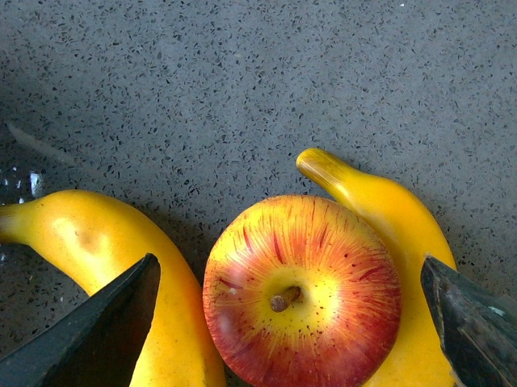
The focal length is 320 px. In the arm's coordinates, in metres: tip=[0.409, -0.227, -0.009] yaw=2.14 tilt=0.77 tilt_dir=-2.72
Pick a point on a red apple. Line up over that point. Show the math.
Red apple: pixel (303, 291)
Where the gripper would land: (285, 265)
Offset right in the picture ≈ 0.008 m
Offset up in the picture ≈ -0.008 m
Picture right, in the arm's axes = (cos(yaw), sin(yaw)) = (cos(2.14), sin(2.14)) = (-0.539, 0.842)
Picture up, in the arm's axes = (-sin(yaw), cos(yaw)) = (-0.842, -0.539)
Move = offset right × picture right + offset up × picture up = 0.008 × (-0.539, 0.842) + (-0.008) × (-0.842, -0.539) = (0.002, 0.011) m
Goal = tip + move = (0.409, -0.227) + (0.002, 0.011) = (0.411, -0.216) m
Distance to move = √(0.002² + 0.011²) = 0.011 m
Lined up before the move (within 0.02 m)? 0.011 < 0.02, so yes
